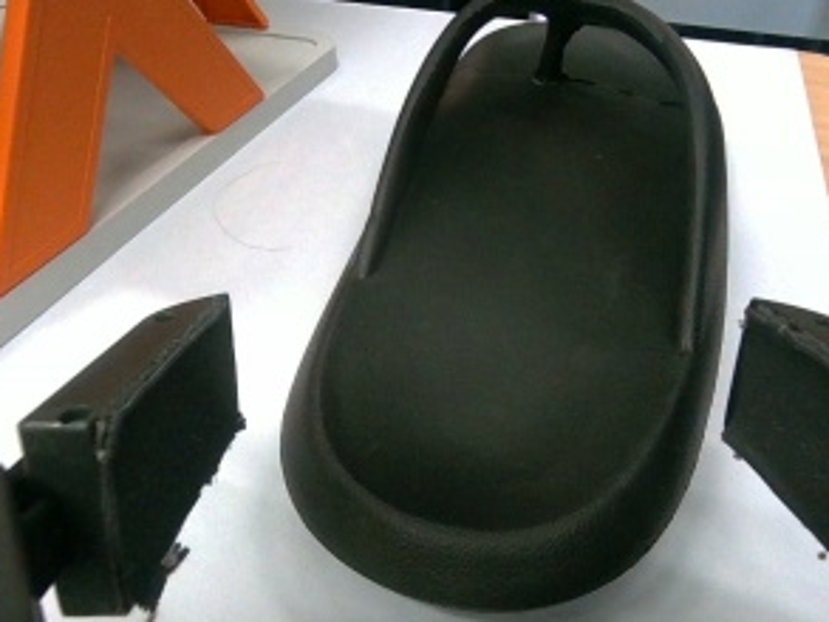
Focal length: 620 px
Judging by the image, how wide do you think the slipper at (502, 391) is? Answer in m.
about 0.092 m
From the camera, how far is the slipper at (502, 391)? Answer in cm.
about 13.7 cm
